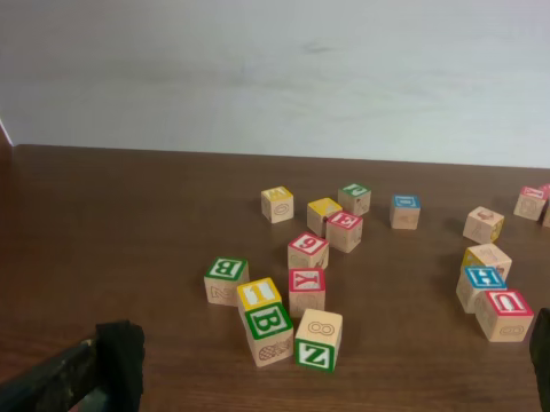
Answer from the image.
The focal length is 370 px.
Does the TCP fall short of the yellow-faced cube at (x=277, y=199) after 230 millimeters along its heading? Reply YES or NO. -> YES
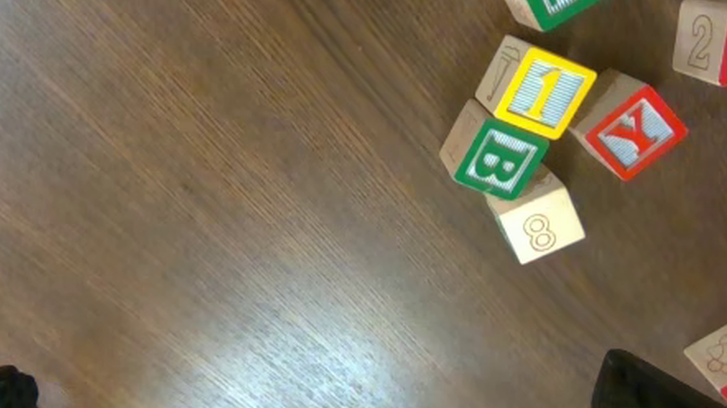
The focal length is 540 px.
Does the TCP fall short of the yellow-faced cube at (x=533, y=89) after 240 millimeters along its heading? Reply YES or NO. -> NO
